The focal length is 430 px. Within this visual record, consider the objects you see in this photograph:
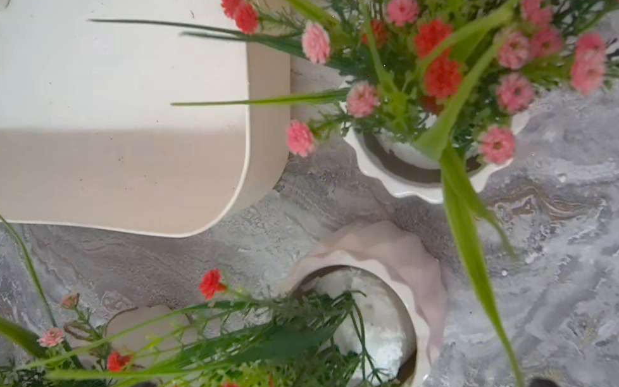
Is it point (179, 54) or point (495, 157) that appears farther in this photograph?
point (179, 54)

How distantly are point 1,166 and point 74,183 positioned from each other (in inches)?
2.82

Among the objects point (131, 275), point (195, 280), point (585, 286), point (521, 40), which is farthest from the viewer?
point (131, 275)

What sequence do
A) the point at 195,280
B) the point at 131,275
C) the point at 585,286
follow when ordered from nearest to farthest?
the point at 585,286 < the point at 195,280 < the point at 131,275

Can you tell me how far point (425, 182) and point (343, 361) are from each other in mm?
94

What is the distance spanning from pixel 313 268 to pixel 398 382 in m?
0.07

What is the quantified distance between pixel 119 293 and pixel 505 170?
31.2 centimetres

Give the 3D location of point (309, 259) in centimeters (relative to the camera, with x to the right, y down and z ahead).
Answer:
(0.1, 3.0, 21.7)

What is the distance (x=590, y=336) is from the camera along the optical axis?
0.803 ft

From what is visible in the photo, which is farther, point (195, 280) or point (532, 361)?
point (195, 280)

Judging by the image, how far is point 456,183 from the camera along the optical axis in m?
0.13

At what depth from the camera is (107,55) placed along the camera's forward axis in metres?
0.35

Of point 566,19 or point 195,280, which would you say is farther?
point 195,280

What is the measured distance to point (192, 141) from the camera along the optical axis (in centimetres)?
32.6

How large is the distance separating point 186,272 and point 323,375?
179 millimetres

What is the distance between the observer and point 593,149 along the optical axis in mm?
234

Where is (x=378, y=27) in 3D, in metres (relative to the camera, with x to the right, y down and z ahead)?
(0.021, -0.046, 0.123)

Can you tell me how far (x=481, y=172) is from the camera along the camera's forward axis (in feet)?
0.60

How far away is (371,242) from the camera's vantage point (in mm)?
226

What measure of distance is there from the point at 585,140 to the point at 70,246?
39.8 centimetres

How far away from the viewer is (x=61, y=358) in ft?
0.67

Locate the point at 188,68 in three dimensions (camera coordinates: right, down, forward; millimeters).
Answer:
(-89, -88, 321)

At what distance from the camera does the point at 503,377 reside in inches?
10.46
